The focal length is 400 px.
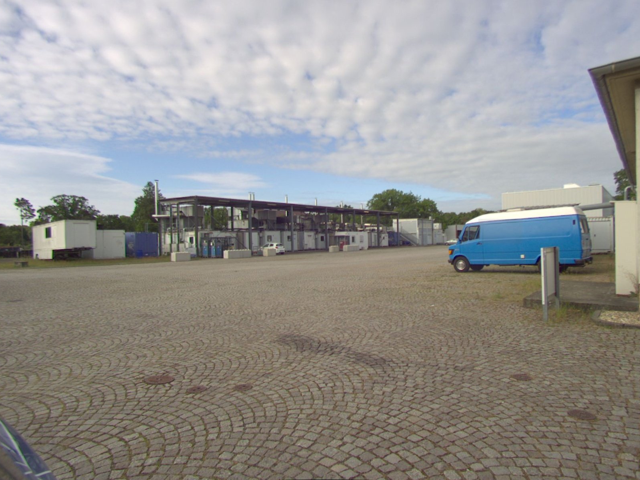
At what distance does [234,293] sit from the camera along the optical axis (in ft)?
44.2

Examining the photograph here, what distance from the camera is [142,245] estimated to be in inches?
1693

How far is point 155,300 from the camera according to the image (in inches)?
503

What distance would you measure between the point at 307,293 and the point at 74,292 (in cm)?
1032

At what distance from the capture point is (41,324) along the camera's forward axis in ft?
29.0

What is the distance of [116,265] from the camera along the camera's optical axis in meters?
36.2

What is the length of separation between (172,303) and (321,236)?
54.3m

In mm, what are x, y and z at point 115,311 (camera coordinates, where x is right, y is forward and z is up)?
(-5413, 10692, -1826)

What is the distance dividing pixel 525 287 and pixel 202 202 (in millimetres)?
44148

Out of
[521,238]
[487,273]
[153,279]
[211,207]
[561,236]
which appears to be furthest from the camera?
[211,207]

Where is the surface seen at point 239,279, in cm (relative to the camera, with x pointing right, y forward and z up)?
(-365, 1823, -174)

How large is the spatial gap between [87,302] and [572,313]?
13699 millimetres

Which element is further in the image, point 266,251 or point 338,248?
point 338,248

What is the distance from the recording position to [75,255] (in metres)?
39.0

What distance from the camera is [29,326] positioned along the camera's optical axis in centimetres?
858

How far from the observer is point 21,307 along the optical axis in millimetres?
12747

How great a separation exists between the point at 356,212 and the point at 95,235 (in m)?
43.1

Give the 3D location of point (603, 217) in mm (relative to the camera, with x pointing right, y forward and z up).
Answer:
(18840, 26106, 1491)

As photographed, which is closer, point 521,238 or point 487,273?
point 521,238

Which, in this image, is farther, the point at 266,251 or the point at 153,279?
the point at 266,251

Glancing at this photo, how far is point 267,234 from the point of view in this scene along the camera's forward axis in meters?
56.7

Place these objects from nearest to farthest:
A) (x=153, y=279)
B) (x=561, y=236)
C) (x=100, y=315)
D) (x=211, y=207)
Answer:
(x=100, y=315) < (x=561, y=236) < (x=153, y=279) < (x=211, y=207)

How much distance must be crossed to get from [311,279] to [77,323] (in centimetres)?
929
